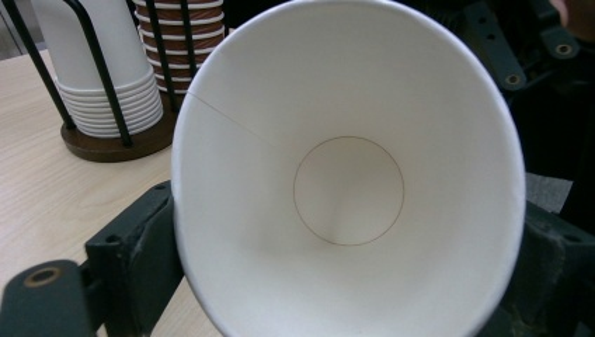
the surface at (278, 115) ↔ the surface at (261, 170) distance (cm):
2
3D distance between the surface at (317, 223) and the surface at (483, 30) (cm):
12
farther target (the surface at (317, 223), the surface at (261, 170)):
surface at (317, 223)
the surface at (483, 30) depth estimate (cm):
14
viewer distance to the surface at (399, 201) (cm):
13
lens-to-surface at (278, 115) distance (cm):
11
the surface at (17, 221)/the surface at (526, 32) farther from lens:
surface at (17, 221)
